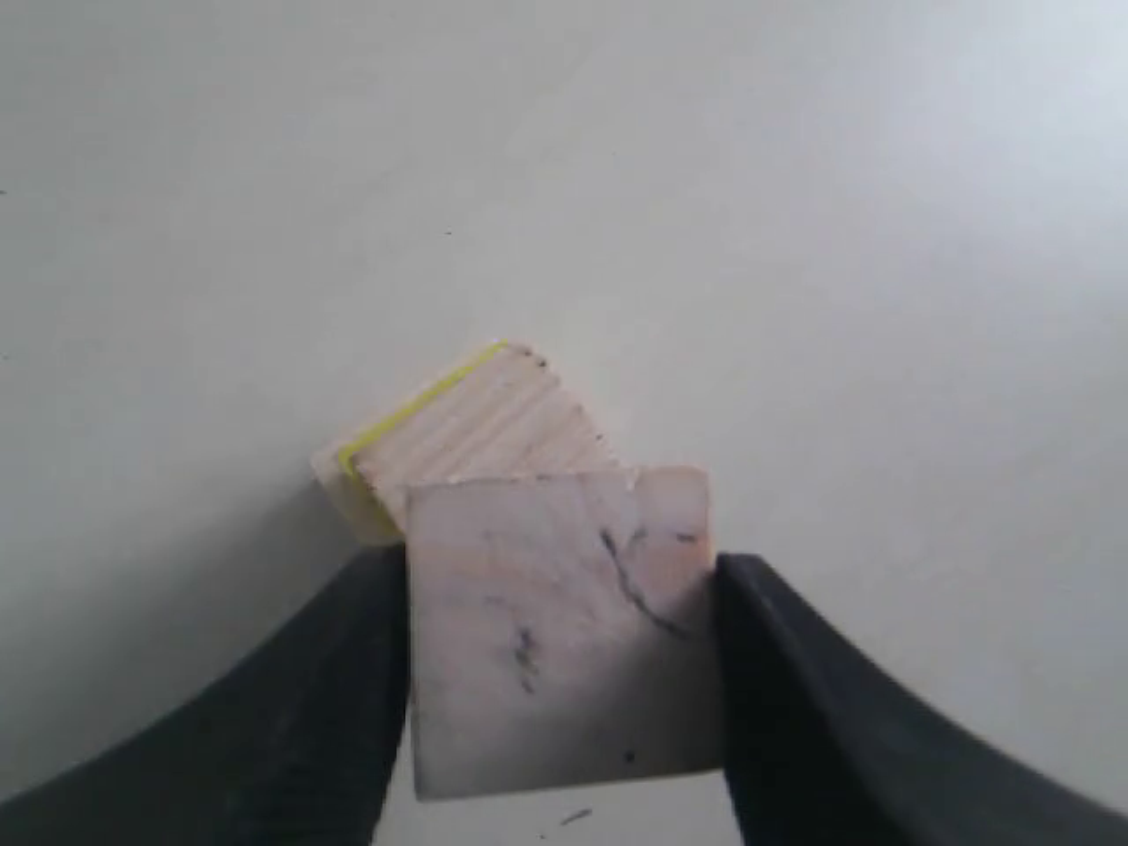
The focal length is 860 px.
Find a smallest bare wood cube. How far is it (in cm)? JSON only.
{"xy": [566, 660], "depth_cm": 10.7}
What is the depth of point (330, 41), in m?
0.40
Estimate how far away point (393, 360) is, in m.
0.38
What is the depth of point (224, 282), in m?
0.37
